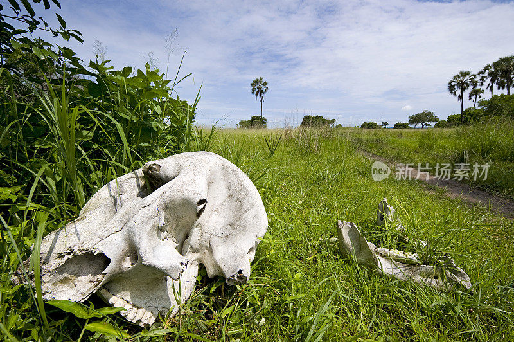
<question>What is the distance between the camera and the white bone at pixel (x=157, y=236) (inches)? Leave out the unit.</question>
<answer>35.1</answer>
<question>how far is the white bone at pixel (x=157, y=236) from the green leaf at pixel (x=71, y=308) in real life
Report lengths in inches. Leave out the unit.</question>
<answer>11.3</answer>
